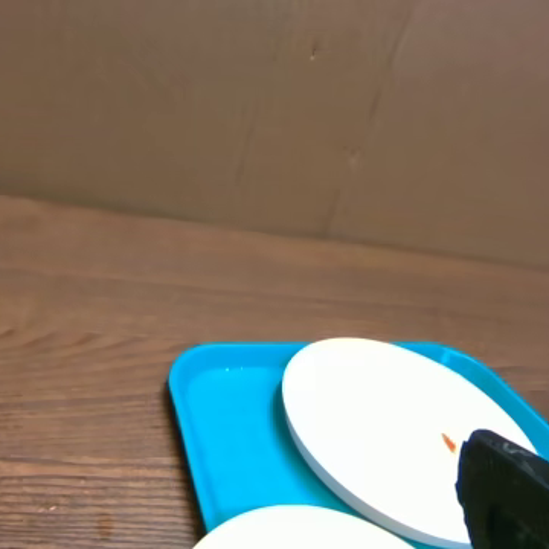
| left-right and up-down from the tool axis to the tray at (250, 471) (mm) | right by 20, down by 173 |
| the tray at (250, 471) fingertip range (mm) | 231 |
